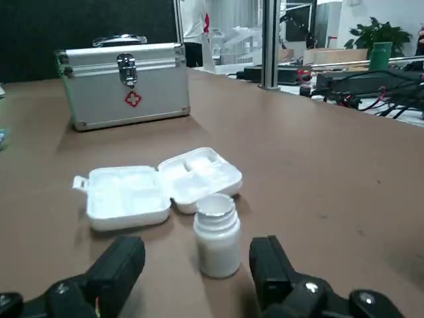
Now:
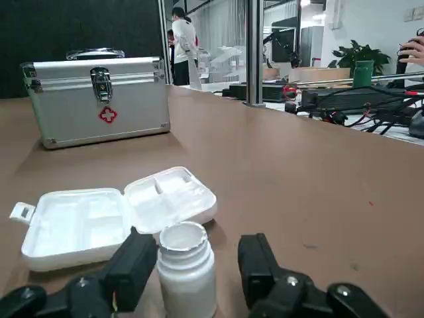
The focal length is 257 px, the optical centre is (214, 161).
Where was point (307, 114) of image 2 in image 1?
[322, 97]
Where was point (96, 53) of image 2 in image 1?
[120, 40]
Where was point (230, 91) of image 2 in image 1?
[245, 73]
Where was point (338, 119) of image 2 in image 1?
[352, 103]
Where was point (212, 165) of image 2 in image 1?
[232, 146]
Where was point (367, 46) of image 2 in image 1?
[387, 23]
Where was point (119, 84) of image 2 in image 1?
[143, 69]
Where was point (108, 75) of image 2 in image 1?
[133, 61]
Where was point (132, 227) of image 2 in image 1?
[171, 198]
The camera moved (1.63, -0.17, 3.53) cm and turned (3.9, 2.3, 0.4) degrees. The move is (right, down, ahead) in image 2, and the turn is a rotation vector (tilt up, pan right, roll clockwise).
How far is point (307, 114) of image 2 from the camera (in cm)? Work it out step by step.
Same point in image 1: (322, 97)
Lens distortion: small
With the camera's turn undone = (322, 97) rotated by (-3.9, -2.3, -0.4) degrees = (308, 115)
Disparity in x = 308 - 307 = 1 px, too small to triangulate
Depth by eye ~ 71.5 cm
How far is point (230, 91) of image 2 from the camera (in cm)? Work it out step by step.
Same point in image 1: (245, 73)
Lens distortion: small
With the camera's turn undone = (245, 73) rotated by (-3.9, -2.3, -0.4) degrees = (234, 92)
Disparity in x = 234 - 230 = 4 px, too small to triangulate
Depth by eye ~ 105.4 cm
